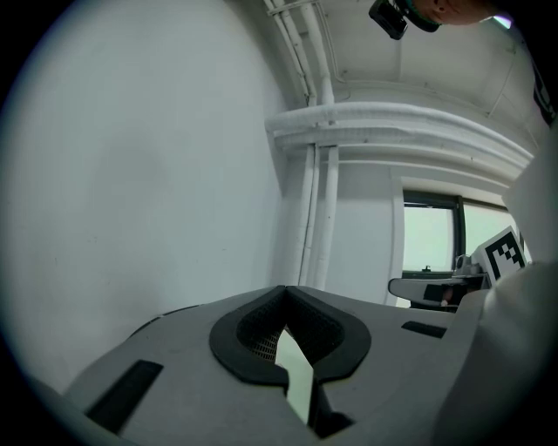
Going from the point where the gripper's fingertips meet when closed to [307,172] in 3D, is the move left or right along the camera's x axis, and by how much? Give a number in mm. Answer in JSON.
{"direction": "right", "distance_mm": 213}

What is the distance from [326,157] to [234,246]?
1.036 m

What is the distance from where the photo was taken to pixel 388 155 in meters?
0.971

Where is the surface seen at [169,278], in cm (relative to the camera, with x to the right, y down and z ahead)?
(-44.6, 22.4, 41.4)

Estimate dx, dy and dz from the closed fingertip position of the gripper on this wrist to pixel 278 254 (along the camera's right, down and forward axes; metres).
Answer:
(-0.026, 0.248, 1.098)

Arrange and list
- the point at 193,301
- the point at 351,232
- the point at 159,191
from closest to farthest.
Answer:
the point at 159,191, the point at 193,301, the point at 351,232

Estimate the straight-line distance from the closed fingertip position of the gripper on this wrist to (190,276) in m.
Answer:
0.600

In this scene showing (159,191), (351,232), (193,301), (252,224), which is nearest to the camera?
(159,191)

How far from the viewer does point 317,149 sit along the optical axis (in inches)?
40.48

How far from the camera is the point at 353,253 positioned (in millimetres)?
977

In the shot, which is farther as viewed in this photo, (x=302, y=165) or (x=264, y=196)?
(x=302, y=165)

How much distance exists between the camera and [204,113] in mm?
456

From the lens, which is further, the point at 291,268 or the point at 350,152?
the point at 350,152

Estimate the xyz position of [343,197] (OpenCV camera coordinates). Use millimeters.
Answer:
(562, -226, 1090)

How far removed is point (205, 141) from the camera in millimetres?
504

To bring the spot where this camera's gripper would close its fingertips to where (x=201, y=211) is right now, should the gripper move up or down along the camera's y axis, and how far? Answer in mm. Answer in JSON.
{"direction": "up", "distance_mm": 106}

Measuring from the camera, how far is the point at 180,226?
458mm

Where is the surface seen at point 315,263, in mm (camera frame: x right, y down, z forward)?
(249, 294, 906)

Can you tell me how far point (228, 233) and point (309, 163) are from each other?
2.771 ft

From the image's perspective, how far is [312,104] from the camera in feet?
3.520

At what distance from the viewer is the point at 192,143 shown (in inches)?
17.64

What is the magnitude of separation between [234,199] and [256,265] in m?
0.534

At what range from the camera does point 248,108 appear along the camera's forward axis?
27.62 inches

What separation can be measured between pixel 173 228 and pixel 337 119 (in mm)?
1139

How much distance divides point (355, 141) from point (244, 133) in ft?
2.709

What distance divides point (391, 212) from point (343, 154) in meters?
0.713

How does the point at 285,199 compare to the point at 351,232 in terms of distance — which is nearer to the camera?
the point at 351,232
